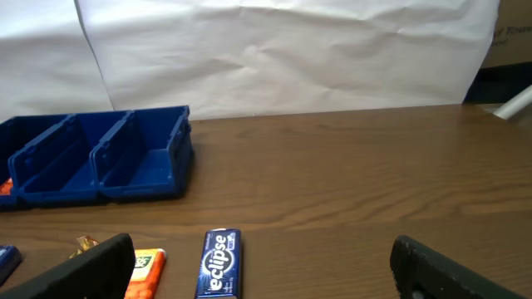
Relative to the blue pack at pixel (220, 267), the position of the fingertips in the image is higher.
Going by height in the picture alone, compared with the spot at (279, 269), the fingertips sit higher.
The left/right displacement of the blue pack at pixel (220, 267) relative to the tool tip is 43 millimetres to the left.
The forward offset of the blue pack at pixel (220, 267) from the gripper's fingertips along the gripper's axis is 100 millimetres.
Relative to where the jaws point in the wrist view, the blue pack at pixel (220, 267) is 143 millimetres down.
